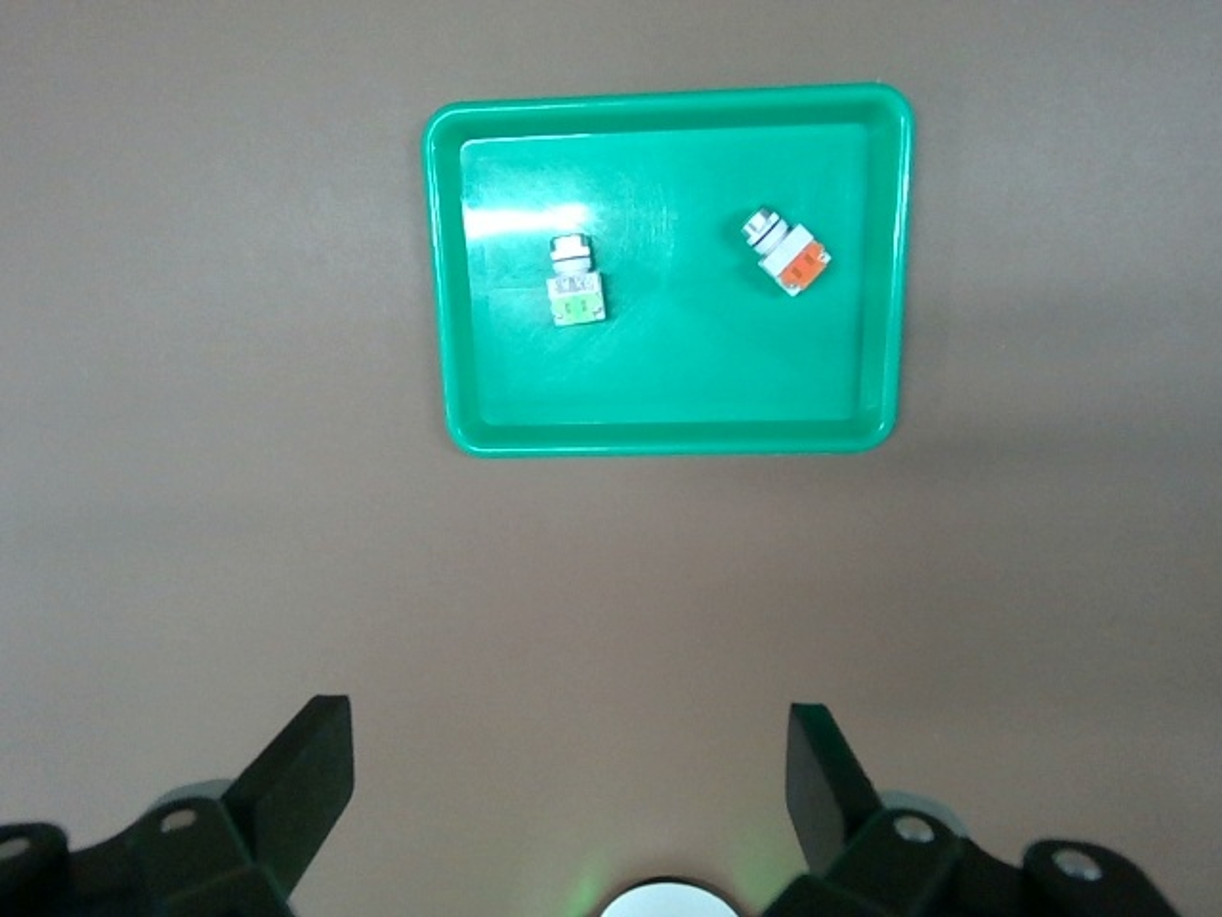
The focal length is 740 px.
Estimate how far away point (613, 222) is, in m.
0.544
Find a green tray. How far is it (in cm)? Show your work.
Location: (707, 362)
Endpoints: (436, 285), (902, 266)
Apparent span = √((902 - 436)² + (285 - 266)²) = 466 px
True span ≈ 33.4 cm
Distance from the camera = focal length × true span / apparent span = 740 × 33.4 / 466 = 53.0 cm
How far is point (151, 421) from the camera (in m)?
0.603
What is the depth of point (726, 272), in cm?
54.9
